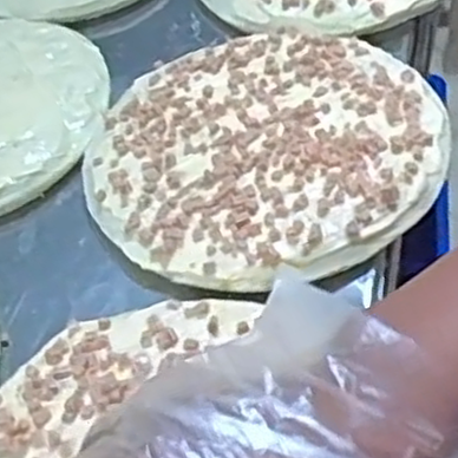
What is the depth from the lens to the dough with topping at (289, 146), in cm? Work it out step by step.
Opposite edges: (82, 162), (450, 162)
Actual size parallel to the image plane ~ 21.1 cm
Apparent size = 450 - 82 = 368 px
Focal length ~ 830 px
Depth = focal length * actual size / apparent size = 830 * 21.1 / 368 = 47.6 cm
